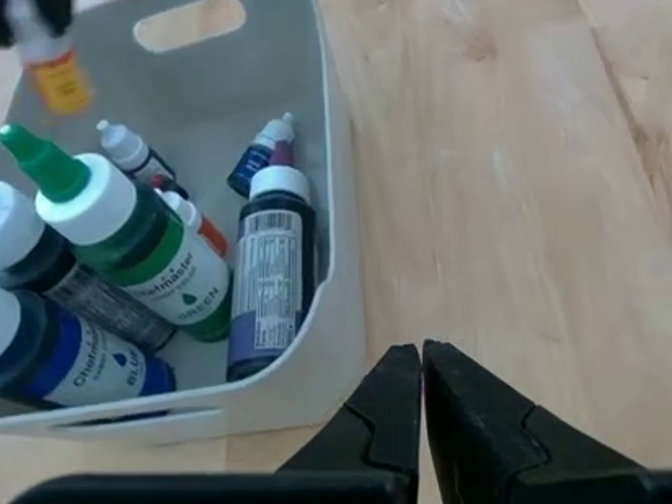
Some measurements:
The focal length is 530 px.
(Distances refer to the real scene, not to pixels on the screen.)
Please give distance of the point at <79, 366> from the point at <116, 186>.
~6.3 centimeters

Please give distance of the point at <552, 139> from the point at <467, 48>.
~7.8 centimeters

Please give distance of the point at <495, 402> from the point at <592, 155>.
~18.9 centimeters

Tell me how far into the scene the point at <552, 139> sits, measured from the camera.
~23.8 centimeters

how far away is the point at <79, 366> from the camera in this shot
~18.3 centimeters

